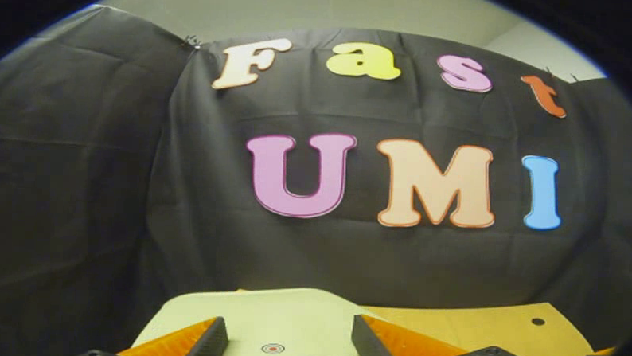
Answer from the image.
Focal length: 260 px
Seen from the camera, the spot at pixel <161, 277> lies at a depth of 0.710 m.
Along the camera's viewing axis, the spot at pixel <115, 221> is 0.550 m out.
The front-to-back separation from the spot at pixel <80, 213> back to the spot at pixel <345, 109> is 0.300 m.
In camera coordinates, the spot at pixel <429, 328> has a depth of 0.524 m.
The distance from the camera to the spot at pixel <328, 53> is 0.801 m.
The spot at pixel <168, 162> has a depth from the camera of 0.785 m.
